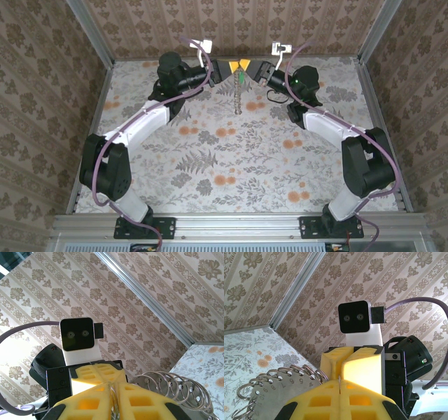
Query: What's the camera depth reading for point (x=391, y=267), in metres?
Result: 0.605 m.
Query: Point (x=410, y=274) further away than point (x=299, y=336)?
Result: no
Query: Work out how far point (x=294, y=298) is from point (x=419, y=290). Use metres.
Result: Straight line: 0.611 m.
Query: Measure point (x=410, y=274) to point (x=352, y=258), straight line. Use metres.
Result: Somewhere around 0.268 m.
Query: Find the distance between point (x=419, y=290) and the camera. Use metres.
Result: The camera is 0.598 m from point (x=419, y=290).
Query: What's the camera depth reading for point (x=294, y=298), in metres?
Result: Point (x=294, y=298) sits about 0.735 m away.
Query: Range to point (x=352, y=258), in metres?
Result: Depth: 0.635 m.
